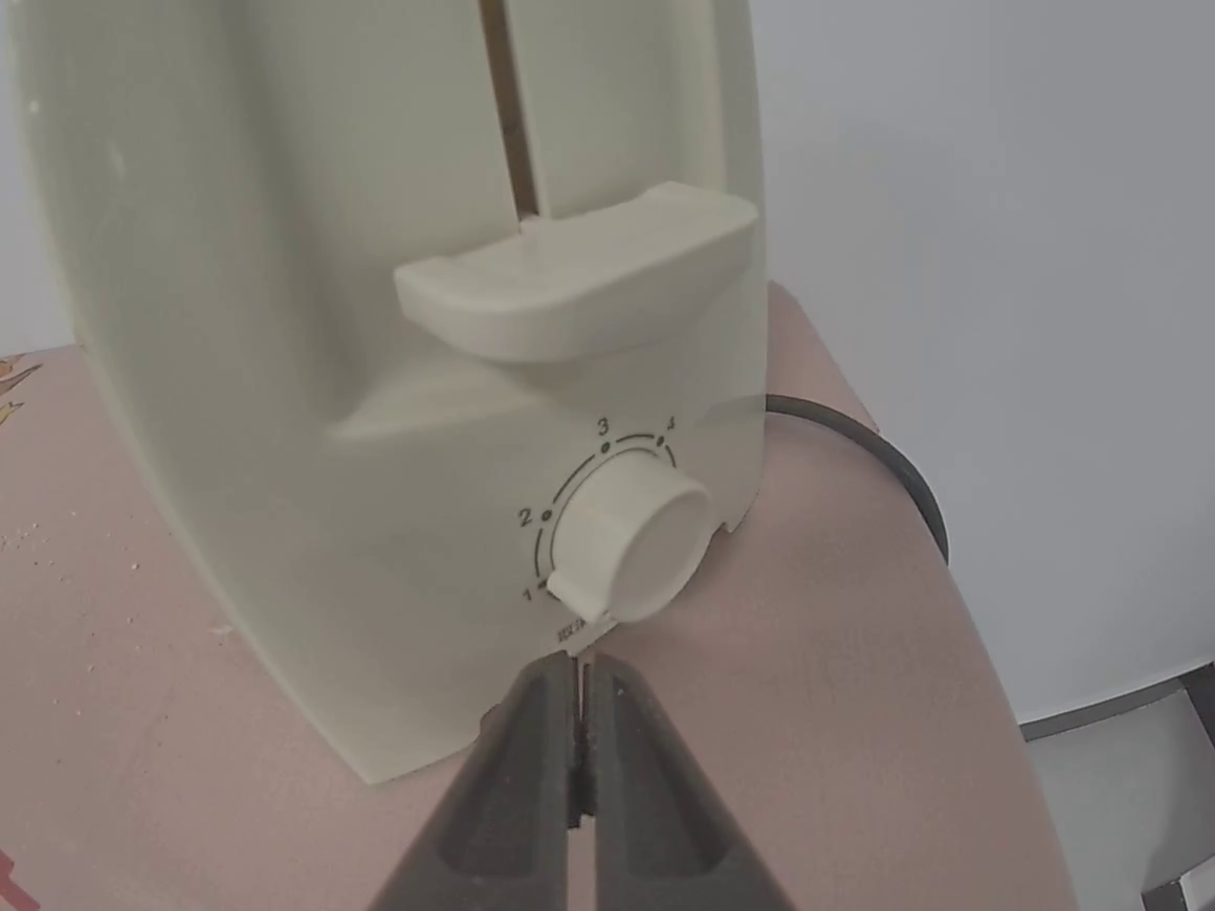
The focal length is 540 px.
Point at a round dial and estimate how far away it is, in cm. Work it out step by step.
Pixel: (638, 521)
Opposite edges: (579, 615), (676, 469)
Size in pixels = sqrt((676 - 579)**2 + (615 - 469)**2) = 175 px
Real size ~ 2.9 cm
Distance from the camera = focal length * real size / size in pixels = 540 * 2.9 / 175 = 8.9 cm
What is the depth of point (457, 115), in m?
0.06
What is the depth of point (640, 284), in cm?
5.8
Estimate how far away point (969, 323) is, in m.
0.29
